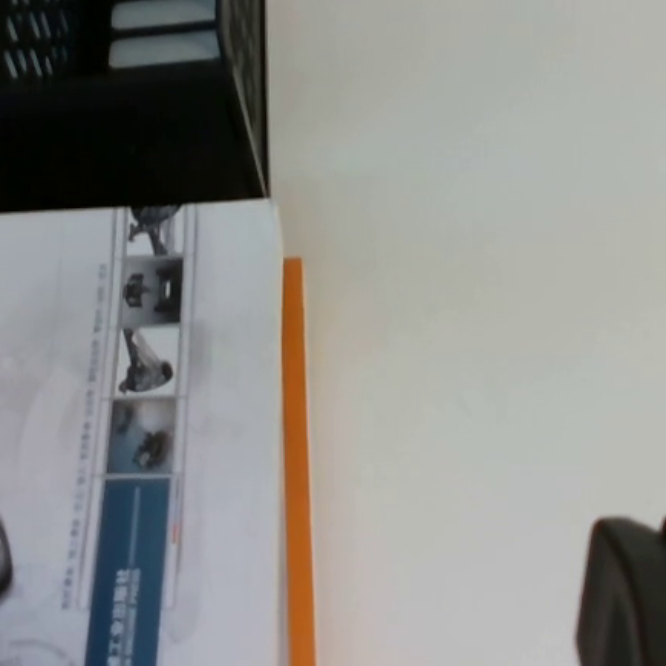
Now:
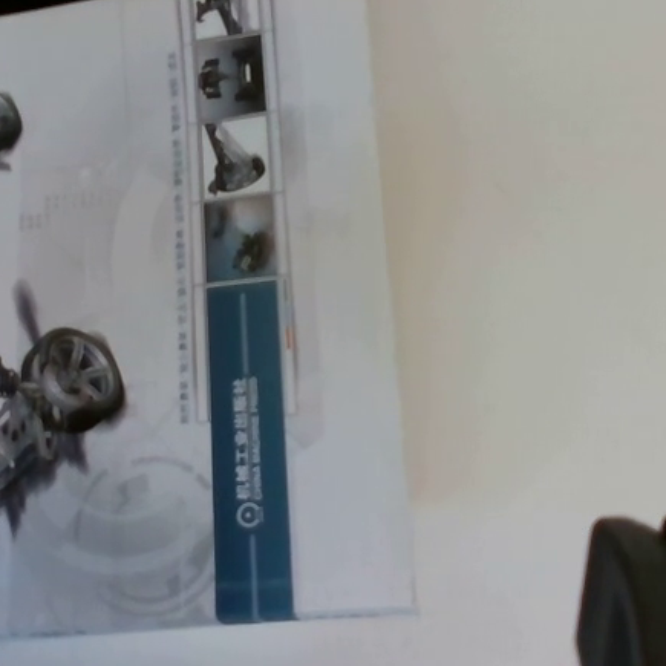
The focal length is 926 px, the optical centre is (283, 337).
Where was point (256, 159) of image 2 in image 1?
[165, 365]
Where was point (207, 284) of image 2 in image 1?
[106, 475]
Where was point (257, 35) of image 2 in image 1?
[180, 258]
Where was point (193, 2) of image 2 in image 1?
[127, 224]
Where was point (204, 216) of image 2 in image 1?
[112, 412]
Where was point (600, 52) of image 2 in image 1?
[483, 299]
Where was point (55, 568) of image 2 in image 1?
out of view
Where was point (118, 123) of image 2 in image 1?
[46, 320]
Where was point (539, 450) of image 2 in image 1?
[406, 660]
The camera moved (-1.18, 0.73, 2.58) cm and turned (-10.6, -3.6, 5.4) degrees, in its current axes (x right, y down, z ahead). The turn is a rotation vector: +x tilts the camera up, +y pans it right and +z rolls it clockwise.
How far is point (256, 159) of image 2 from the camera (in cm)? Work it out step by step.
Same point in image 1: (165, 365)
Lens distortion: small
With the camera's turn undone = (165, 365) rotated by (10.6, 3.6, -5.4) degrees = (218, 201)
Parallax in y = 201 - 159 = 42 px
Pixels from centre = 201 - 337 = -136 px
Depth = (focal length * move down - pixels from centre * move ahead) / parallax = (926 * 0.73 - (-136) * 2.58) / 42 = (675.98 - (-350.88)) / 42 = 1026.86 / 42 = 24.4 cm
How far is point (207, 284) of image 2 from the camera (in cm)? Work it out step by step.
Same point in image 1: (106, 475)
Lens distortion: small
With the camera's turn undone = (106, 475) rotated by (10.6, 3.6, -5.4) degrees = (173, 315)
Parallax in x = 173 - 207 = -34 px
Pixels from centre = 173 - 283 = -110 px
Depth = (focal length * move right - pixels from centre * move ahead) / parallax = (926 * (-1.18) - (-110) * 2.58) / (-34) = (-1092.68 - (-283.8)) / (-34) = -808.88 / (-34) = 23.8 cm
